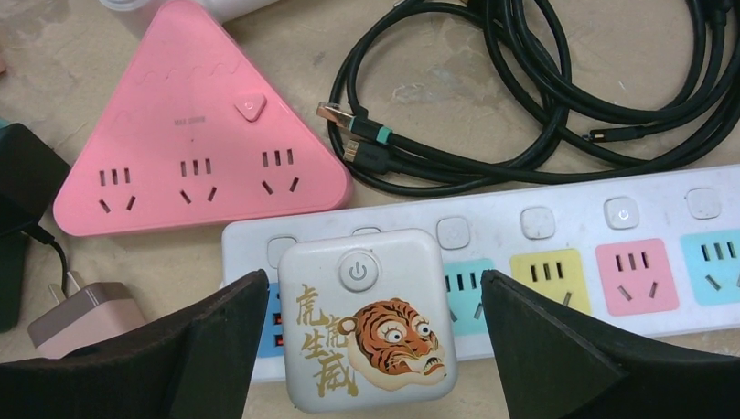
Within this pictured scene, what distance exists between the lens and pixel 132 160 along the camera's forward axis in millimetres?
201

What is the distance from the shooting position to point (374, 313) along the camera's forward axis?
128mm

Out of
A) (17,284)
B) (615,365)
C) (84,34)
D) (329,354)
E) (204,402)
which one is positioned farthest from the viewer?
(84,34)

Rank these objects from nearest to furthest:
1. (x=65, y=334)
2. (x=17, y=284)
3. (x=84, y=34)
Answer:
(x=65, y=334) < (x=17, y=284) < (x=84, y=34)

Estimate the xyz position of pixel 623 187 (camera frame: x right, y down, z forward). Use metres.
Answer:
(0.125, -0.011, 0.191)

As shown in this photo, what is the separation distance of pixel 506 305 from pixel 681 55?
0.224 metres

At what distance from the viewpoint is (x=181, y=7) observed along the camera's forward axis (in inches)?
7.95

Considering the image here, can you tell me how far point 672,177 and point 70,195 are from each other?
30.1 cm

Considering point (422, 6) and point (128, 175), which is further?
point (422, 6)

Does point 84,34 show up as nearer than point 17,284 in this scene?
No

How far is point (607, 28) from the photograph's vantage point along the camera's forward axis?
0.242m

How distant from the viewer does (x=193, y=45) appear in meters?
0.200

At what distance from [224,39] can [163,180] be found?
0.077 metres

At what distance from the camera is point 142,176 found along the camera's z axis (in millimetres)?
201

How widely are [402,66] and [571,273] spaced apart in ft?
0.498

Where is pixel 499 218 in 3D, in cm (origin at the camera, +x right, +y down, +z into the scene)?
(6.3, 0.4, 19.2)

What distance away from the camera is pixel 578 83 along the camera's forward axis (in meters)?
0.235

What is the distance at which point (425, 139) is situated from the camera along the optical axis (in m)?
0.233

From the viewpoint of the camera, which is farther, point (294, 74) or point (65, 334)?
point (294, 74)

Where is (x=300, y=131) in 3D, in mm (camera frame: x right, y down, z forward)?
(-35, -39, 199)

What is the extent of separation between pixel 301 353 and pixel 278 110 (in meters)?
0.122

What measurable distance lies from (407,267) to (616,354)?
0.069m

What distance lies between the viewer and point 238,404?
0.392ft
